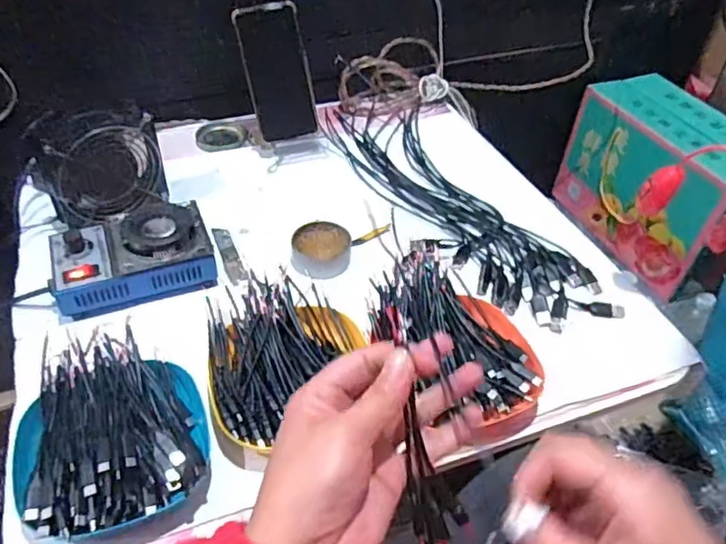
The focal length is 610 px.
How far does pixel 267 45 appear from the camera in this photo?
75.3 centimetres

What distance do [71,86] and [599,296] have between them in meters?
0.664

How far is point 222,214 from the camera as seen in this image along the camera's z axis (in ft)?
2.255

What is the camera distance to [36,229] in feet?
2.202

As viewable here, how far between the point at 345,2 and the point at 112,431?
63.8cm

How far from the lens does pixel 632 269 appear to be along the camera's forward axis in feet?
3.524

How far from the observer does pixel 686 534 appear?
0.279 metres

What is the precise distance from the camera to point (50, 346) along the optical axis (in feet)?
1.623

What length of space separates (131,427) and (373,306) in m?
0.228

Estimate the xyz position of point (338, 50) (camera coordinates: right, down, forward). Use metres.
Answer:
(-0.035, -0.310, 0.851)

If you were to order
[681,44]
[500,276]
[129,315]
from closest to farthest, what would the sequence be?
1. [129,315]
2. [500,276]
3. [681,44]

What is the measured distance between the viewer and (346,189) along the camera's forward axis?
748 mm

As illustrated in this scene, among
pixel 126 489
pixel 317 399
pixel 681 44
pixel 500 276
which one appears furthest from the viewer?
pixel 681 44

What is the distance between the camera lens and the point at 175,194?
71.8 centimetres

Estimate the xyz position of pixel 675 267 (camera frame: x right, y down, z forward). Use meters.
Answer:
(0.503, -0.008, 0.985)

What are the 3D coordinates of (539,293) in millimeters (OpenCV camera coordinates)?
(178, 22, 616)

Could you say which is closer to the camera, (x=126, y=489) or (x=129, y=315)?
(x=126, y=489)

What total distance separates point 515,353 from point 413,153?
1.199 ft

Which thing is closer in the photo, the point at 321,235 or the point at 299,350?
the point at 299,350

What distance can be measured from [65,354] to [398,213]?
38.5 cm

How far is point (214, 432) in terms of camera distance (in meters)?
0.479

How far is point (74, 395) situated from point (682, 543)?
0.419 m
